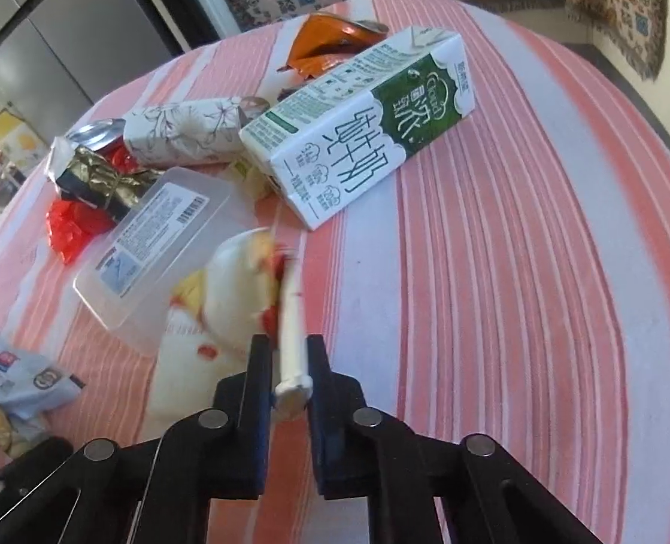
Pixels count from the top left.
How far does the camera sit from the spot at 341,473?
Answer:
Roughly 6.8 centimetres.
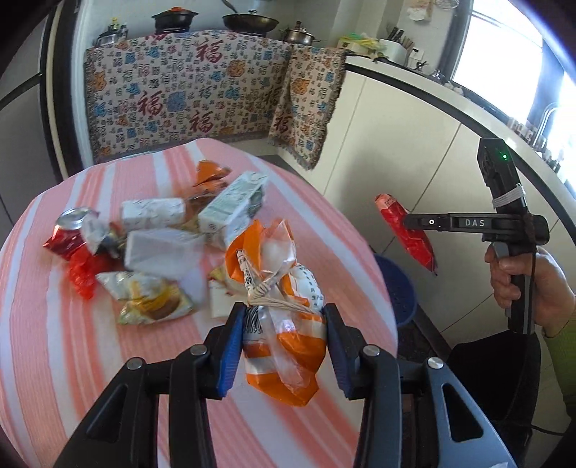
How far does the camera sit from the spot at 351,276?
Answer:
Roughly 29.0 centimetres.
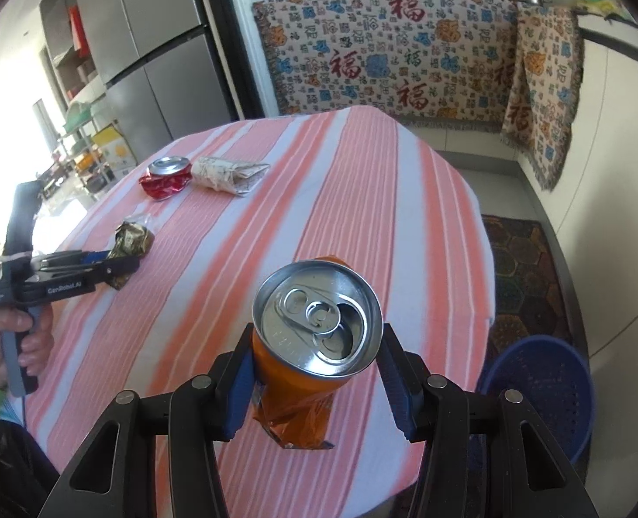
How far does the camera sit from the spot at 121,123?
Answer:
Roughly 112.0 centimetres.
